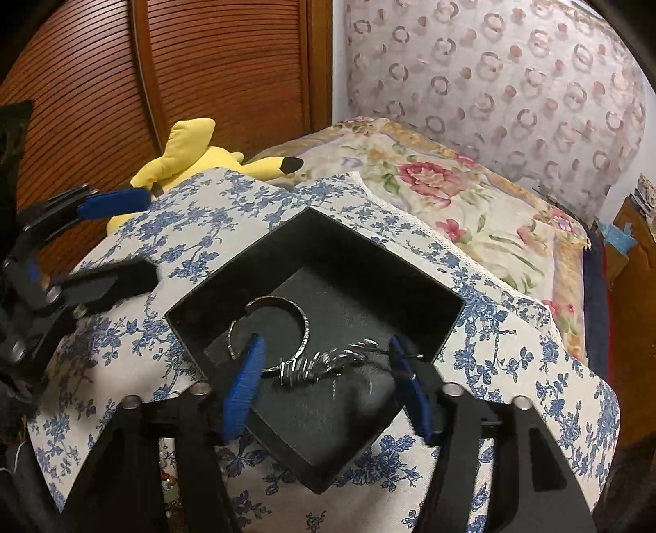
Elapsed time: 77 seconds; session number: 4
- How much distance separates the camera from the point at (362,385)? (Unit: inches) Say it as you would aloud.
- Six inches.
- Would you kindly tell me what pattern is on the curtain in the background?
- The curtain has a pattern of rings and dots.
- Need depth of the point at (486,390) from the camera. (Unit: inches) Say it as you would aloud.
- Six inches.
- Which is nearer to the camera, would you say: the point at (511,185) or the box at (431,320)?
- The box at (431,320).
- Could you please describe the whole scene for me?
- This is a bedroom seen from a camera mounted on a gripper, with a tray of silver-coloured jewellery on a cloth-covered surface in front. Behind it are a bed, a yellow plush toy, a patterned curtain and a slatted wooden panel. Dark gripper arms with blue tips reach in from the edges of the view.
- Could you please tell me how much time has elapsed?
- The elapsed time is 77 seconds.
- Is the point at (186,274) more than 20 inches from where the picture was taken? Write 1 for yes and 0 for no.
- 0
